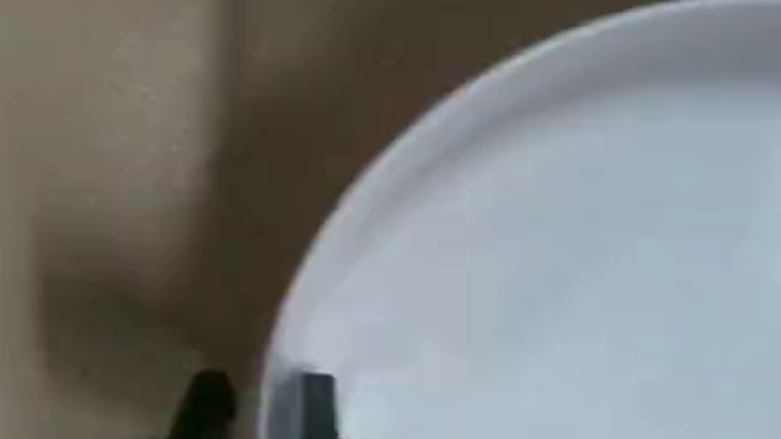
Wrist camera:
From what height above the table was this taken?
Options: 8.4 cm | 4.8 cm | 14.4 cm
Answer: 14.4 cm
